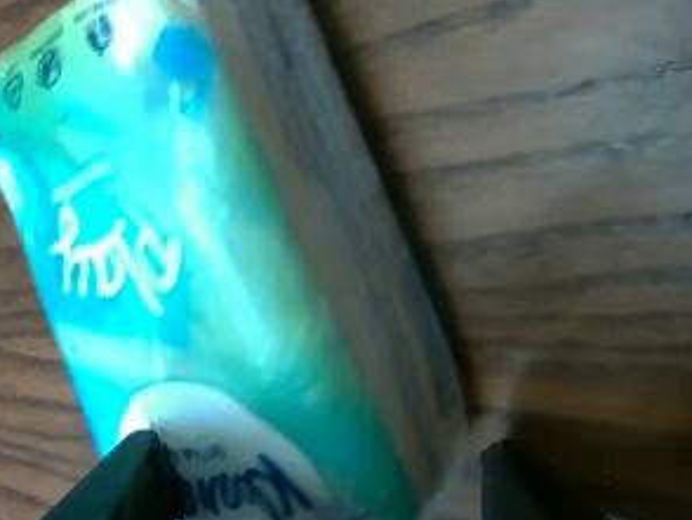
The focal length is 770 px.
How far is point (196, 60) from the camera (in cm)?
8.2
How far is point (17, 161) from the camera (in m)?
0.096
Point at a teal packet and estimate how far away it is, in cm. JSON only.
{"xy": [154, 128], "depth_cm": 8.4}
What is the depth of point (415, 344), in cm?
9.5
